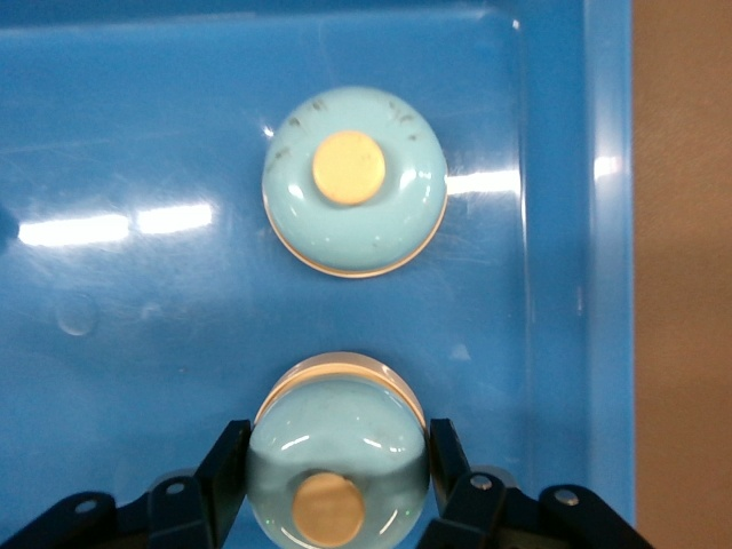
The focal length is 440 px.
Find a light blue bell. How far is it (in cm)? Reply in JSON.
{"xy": [353, 181], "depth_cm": 12.2}
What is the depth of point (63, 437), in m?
0.171
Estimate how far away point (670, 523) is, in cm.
16.9
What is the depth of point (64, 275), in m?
0.168
